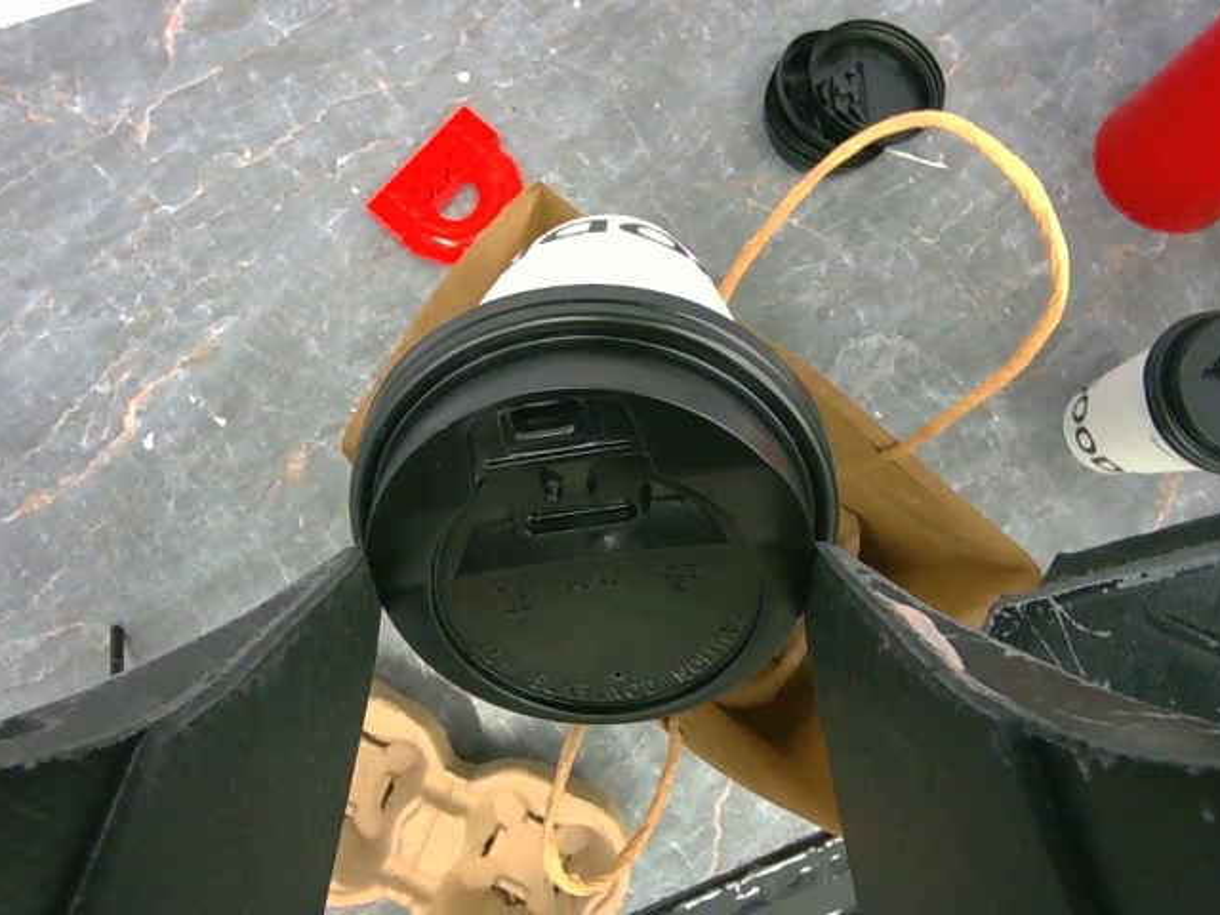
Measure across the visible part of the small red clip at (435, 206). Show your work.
Actual span ≈ 9.7 cm
Endpoints: (400, 243), (500, 140)
Span in the image = √((500 − 400)² + (243 − 140)²) = 144 px
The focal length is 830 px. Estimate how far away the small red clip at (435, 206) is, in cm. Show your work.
Distance from the camera = focal length × actual span / span in the image = 830 × 9.7 / 144 = 55.9 cm
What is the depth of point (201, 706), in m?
0.08
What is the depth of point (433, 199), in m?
0.54
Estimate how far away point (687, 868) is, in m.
0.50
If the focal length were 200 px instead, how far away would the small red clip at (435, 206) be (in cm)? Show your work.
Distance from the camera = focal length × actual span / span in the image = 200 × 9.7 / 144 = 13.5 cm
